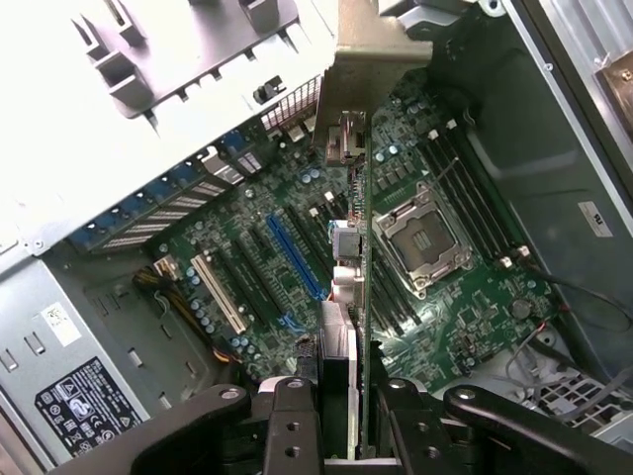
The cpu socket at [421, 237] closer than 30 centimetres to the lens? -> No
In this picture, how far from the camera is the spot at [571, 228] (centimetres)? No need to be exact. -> 32 centimetres
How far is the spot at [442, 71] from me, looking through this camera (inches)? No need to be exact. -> 14 inches
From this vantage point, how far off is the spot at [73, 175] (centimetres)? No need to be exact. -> 39 centimetres
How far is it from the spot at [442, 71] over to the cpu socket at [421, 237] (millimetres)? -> 155 millimetres
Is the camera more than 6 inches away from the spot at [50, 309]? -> Yes
